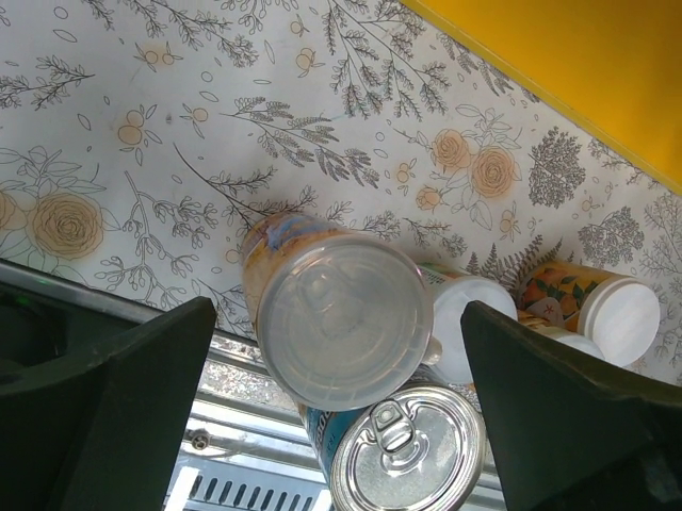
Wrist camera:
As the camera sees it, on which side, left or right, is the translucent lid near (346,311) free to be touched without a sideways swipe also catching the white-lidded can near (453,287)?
Left
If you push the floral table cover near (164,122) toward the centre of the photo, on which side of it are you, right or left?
Left
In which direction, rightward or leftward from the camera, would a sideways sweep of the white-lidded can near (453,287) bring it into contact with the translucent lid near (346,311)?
Leftward
